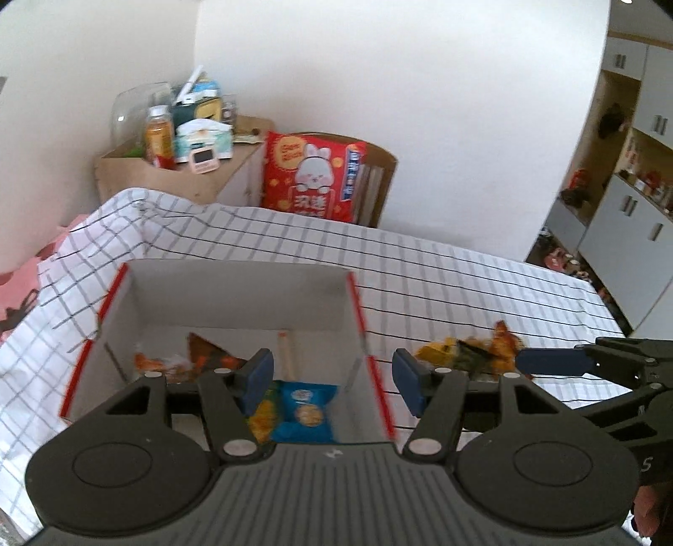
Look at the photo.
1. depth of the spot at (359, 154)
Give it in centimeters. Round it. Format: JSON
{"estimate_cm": 107}
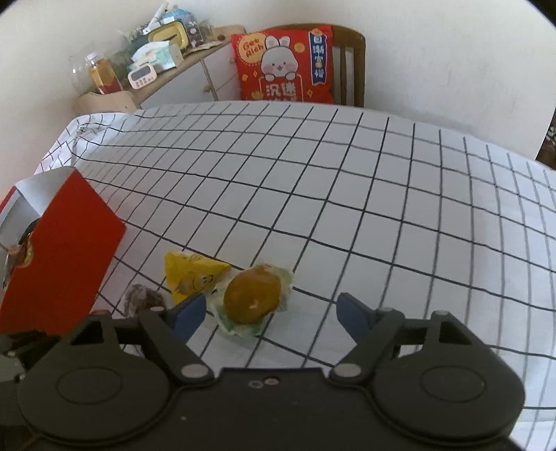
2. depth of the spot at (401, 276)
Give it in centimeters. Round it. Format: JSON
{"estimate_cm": 19}
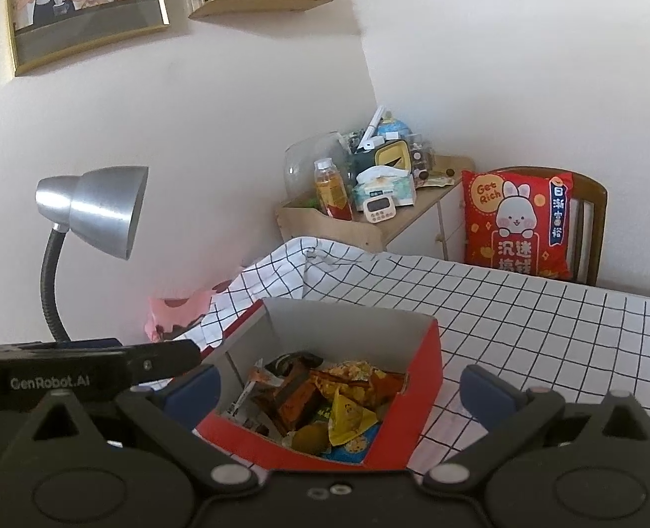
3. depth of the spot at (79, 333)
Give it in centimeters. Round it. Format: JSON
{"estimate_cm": 68}
